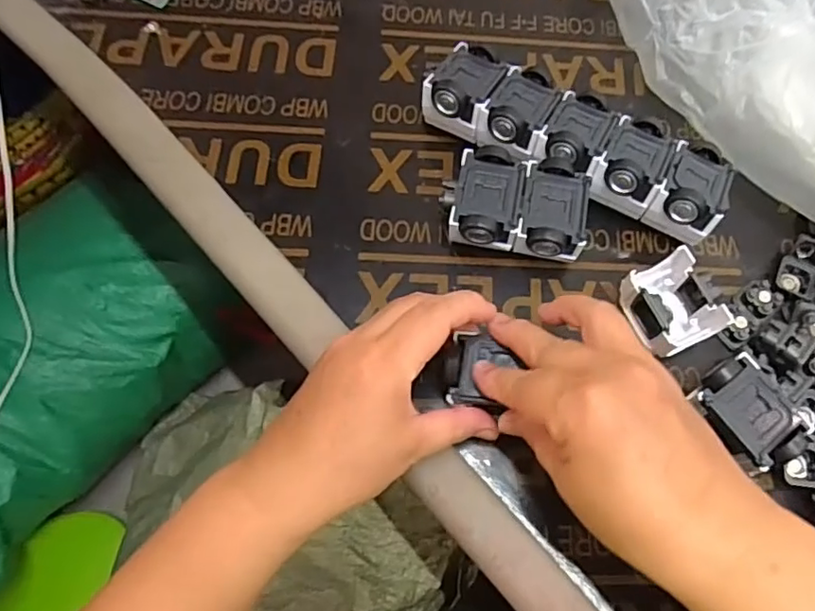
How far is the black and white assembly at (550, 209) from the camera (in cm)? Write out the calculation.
Opposite edges: (553, 173), (553, 259)
Actual span ≈ 5.8 cm
Apparent span = 259 - 173 = 86 px
Focal length ≈ 600 px
Distance = focal length × actual span / apparent span = 600 × 5.8 / 86 = 40.5 cm
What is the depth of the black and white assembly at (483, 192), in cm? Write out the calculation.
Opposite edges: (485, 146), (485, 247)
Actual span ≈ 6.8 cm
Apparent span = 247 - 146 = 101 px
Distance = focal length × actual span / apparent span = 600 × 6.8 / 101 = 40.4 cm
